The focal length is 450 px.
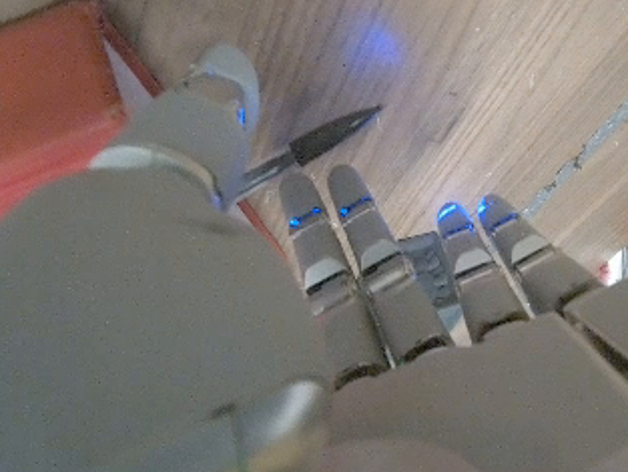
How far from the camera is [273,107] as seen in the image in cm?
18.9

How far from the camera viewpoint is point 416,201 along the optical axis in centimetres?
26.9

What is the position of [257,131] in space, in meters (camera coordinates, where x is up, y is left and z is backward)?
(0.039, 0.020, -0.196)

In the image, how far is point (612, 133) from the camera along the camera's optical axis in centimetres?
27.8

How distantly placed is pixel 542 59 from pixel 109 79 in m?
0.19

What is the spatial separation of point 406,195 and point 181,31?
146 mm

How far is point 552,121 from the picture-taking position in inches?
9.75

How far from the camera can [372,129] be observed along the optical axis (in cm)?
21.3

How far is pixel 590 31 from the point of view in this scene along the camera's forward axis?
20.2 centimetres

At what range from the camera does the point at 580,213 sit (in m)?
0.36

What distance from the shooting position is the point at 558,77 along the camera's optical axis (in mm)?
220

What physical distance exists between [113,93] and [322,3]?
7.4 centimetres

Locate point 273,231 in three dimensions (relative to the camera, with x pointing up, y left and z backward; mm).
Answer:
(2, 18, -249)

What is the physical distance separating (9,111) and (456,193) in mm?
217

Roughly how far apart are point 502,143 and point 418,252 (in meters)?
0.08

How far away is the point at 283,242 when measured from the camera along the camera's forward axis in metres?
0.26

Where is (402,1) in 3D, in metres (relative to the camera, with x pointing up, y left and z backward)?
(0.081, -0.034, -0.167)
